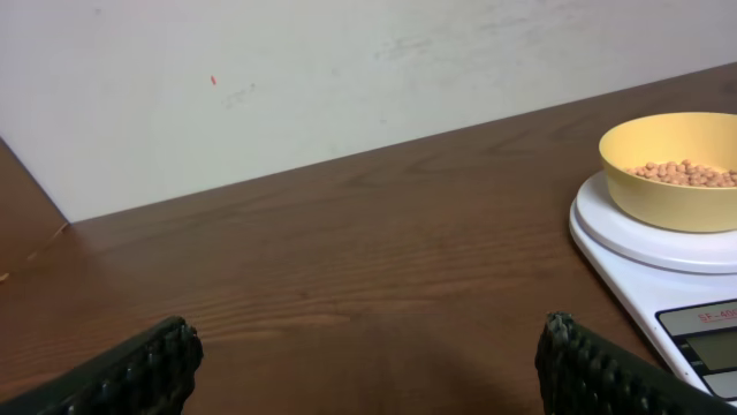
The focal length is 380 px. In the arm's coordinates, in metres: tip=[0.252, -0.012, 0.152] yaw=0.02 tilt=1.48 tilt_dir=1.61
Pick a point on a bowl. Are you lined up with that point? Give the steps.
Bowl: pixel (694, 136)
Going straight down, the gripper lands: below the picture
Error right in the picture ≈ 0.256 m
Error up in the picture ≈ 0.227 m
Picture right, in the arm's axes = (cos(yaw), sin(yaw)) = (cos(0.02), sin(0.02)) = (1.000, 0.020)
Picture up, in the arm's axes = (-sin(yaw), cos(yaw)) = (-0.020, 1.000)
Move = error right × picture right + error up × picture up = 0.256 × (1.000, 0.020) + 0.227 × (-0.020, 1.000) = (0.251, 0.232) m
New position = tip + move = (0.252, -0.012) + (0.251, 0.232) = (0.503, 0.220) m
Length of the move = √(0.251² + 0.232²) = 0.342 m
Lined up (within 0.02 m)? 0.342 ≥ 0.02, so no
